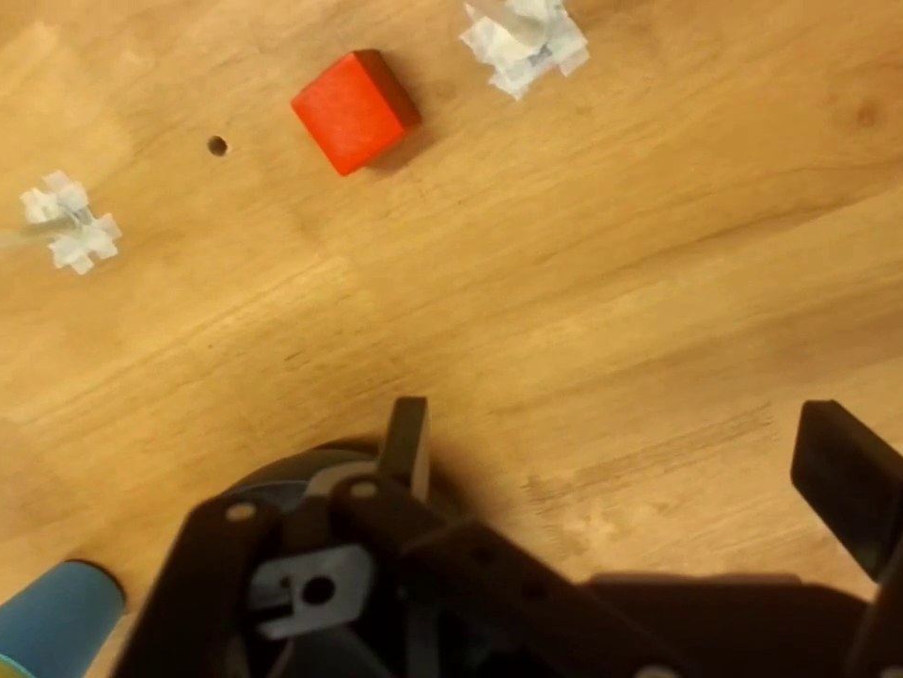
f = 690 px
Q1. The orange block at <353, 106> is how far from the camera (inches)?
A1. 11.1 in or so.

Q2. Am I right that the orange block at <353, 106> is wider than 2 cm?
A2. yes

